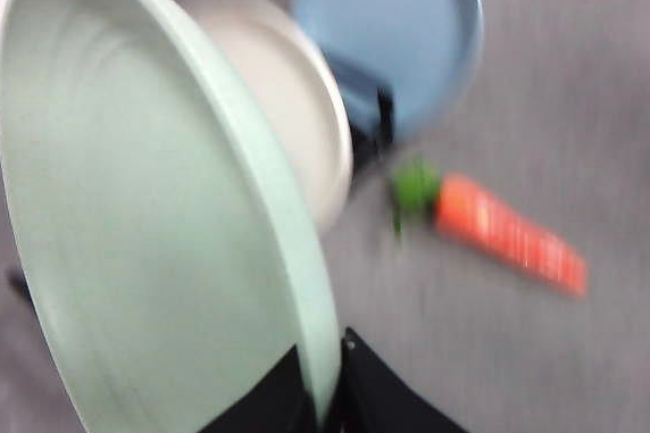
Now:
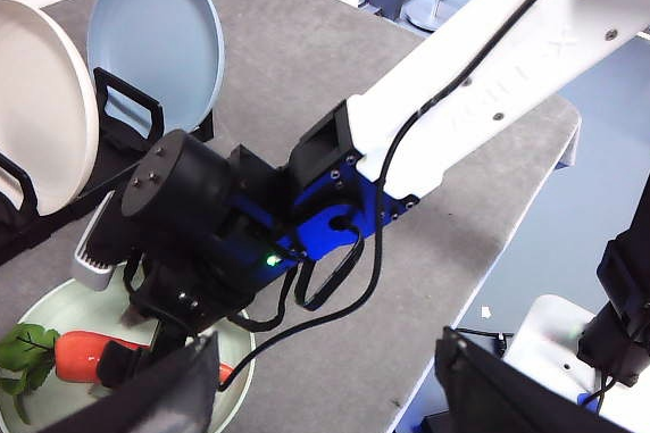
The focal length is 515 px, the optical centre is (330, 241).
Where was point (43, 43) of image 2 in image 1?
[269, 46]
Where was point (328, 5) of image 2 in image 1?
out of view
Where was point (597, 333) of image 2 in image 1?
out of view
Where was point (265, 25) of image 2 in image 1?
out of view
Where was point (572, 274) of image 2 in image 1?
out of view
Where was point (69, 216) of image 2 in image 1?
hidden
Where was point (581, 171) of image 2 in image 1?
out of view
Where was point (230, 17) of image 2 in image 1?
out of view
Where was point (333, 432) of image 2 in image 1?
out of view
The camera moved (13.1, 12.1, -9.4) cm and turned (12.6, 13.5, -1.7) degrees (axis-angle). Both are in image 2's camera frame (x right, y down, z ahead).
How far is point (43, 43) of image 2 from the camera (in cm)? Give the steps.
Same point in image 1: (269, 46)
Lens distortion: small
With the camera's turn undone = (269, 46) rotated by (-12.6, -13.5, 1.7) degrees = (151, 157)
Disparity in y = 157 − 43 = 114 px
Pixels from centre = 157 − 241 = -84 px
Depth = (focal length × move down − pixels from centre × move ahead) / disparity = (515 × 12.1 − (-84) × (-9.4)) / 114 = (6231.5 − 789.6) / 114 = 5441.9 / 114 = 47.7 cm
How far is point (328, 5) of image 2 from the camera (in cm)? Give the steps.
Same point in image 1: out of view, so can't triangulate
Depth by eye ≈ 93.8 cm
